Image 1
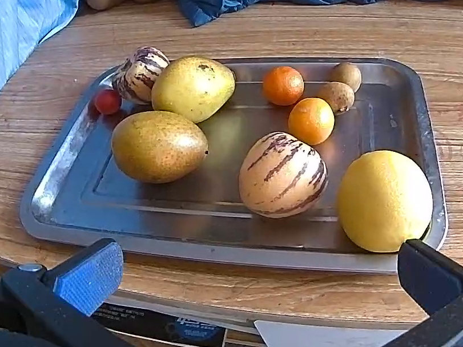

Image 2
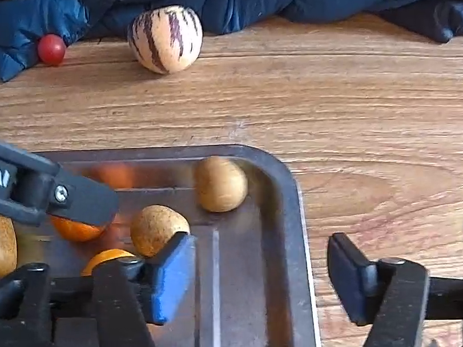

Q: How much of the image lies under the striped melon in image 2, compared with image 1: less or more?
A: More.
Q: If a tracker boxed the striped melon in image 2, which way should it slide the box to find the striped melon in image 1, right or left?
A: Right.
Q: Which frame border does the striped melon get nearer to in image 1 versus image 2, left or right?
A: Right.
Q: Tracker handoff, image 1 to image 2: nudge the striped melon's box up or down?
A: Up.
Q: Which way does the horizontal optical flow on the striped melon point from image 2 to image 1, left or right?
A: Right.
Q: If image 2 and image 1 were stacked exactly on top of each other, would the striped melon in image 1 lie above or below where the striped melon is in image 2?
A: Below.
